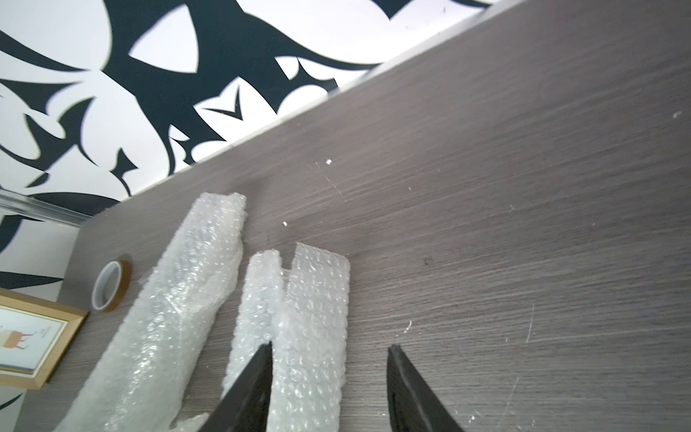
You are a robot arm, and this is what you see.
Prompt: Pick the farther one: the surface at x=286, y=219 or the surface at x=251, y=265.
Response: the surface at x=286, y=219

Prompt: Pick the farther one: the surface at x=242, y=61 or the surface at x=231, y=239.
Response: the surface at x=242, y=61

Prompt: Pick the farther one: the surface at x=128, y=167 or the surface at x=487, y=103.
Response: the surface at x=128, y=167

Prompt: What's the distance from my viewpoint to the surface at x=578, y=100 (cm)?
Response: approximately 23.0cm

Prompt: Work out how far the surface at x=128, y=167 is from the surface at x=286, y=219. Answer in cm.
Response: approximately 43.6cm

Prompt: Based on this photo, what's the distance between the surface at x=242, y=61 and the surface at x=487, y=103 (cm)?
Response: approximately 33.7cm

